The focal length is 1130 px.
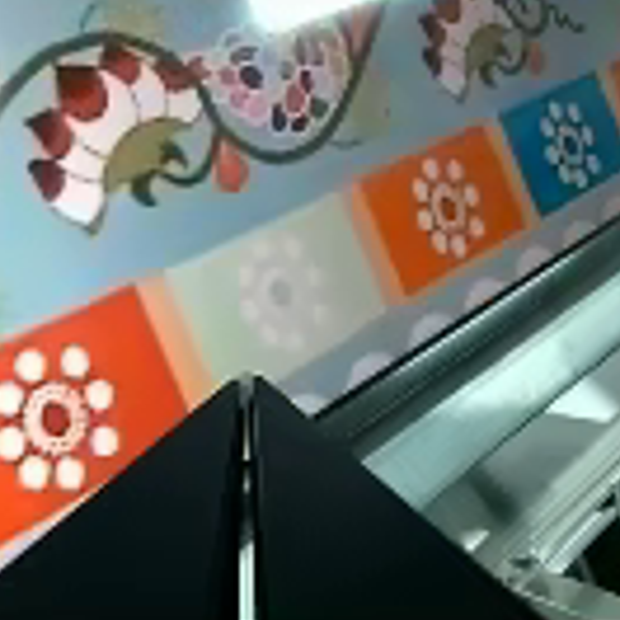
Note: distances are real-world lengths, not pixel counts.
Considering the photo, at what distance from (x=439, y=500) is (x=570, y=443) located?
127 millimetres

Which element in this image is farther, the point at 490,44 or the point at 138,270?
the point at 490,44

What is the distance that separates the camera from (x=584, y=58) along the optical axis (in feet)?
2.675

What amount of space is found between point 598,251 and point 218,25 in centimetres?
32.6

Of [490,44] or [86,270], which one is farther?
[490,44]

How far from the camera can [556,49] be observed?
0.794 metres

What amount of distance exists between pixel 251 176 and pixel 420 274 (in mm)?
130

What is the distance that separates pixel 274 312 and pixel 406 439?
97 millimetres

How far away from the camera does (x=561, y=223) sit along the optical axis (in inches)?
30.13

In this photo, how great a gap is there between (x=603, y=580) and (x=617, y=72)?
37.9cm

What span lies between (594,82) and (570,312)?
19.8cm

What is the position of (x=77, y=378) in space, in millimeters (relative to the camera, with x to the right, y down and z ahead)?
(-104, 31, 502)

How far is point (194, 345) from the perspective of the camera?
21.54 inches

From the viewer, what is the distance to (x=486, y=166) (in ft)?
2.366

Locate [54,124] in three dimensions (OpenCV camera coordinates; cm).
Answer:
(-11.8, -8.6, 51.4)

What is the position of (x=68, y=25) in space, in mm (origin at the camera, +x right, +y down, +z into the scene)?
(-115, -136, 526)

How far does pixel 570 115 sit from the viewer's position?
0.793 m

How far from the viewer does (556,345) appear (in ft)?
2.304

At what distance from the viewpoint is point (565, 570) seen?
0.646 metres

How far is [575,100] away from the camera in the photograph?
0.800m

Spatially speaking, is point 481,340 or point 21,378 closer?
point 21,378
